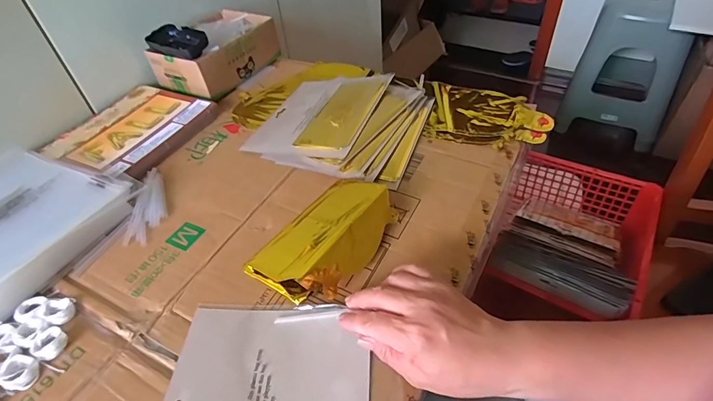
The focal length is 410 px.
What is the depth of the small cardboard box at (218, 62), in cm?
68.8
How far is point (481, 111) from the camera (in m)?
0.564
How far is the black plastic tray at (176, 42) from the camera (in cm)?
62.6
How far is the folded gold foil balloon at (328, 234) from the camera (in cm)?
41.3
